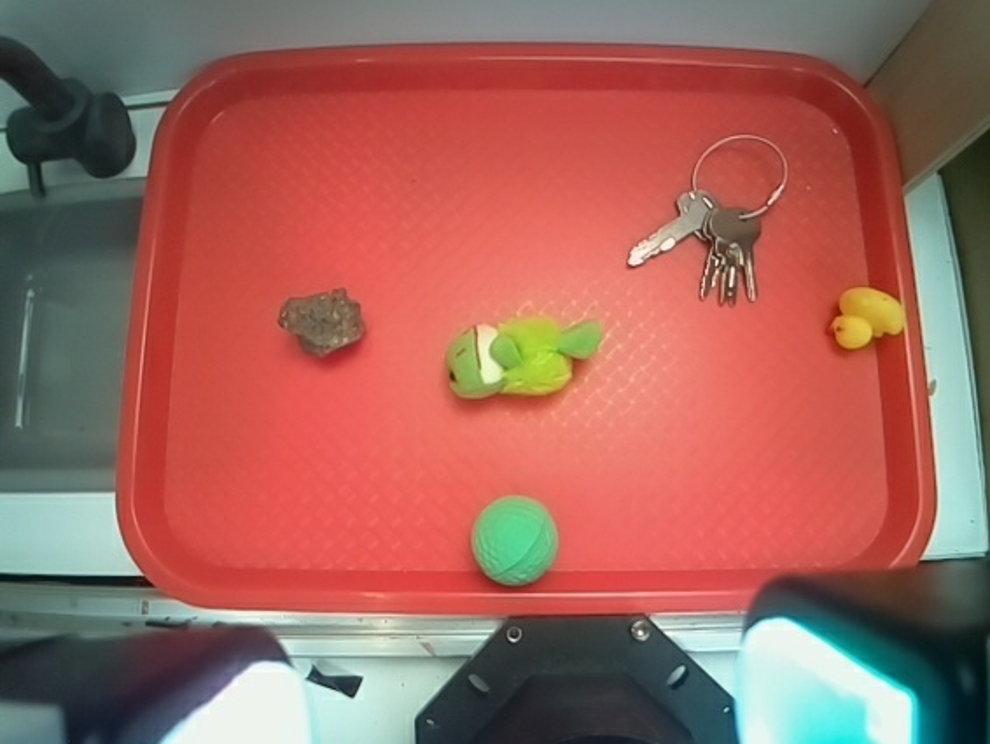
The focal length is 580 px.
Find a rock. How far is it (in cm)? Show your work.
Position in the image: (320, 321)
Opposite edges: (285, 332), (363, 316)
Size in the image = sqrt((363 - 285)^2 + (332 - 316)^2) = 80 px
Physical size: about 3.7 cm
Depth = focal length * physical size / size in the image = 580 * 3.7 / 80 = 26.8 cm
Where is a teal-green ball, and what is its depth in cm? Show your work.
Position in the image: (513, 540)
Opposite edges: (515, 496), (515, 585)
Size in the image = 585 - 496 = 89 px
Physical size: about 4.0 cm
Depth = focal length * physical size / size in the image = 580 * 4.0 / 89 = 26.1 cm
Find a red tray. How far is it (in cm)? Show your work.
Position in the image: (195, 526)
Opposite edges: (130, 329), (919, 329)
Size in the image = 919 - 130 = 789 px
Physical size: about 40.4 cm
Depth = focal length * physical size / size in the image = 580 * 40.4 / 789 = 29.7 cm
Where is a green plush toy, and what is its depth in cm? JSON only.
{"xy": [516, 356], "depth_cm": 26.3}
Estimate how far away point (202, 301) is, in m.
0.293
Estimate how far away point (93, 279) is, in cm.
29.9
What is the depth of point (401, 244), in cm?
30.4
